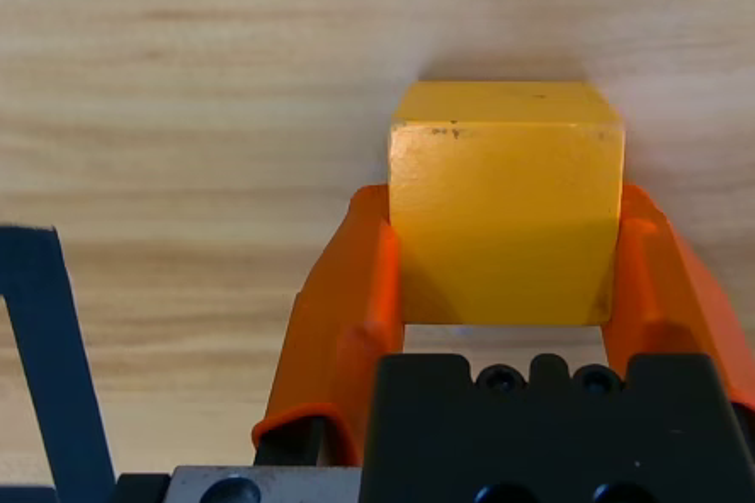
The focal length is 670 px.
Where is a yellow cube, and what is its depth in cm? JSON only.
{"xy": [504, 167], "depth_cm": 11.9}
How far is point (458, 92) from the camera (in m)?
0.14
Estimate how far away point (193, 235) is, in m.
0.17
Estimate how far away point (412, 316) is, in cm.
13.0
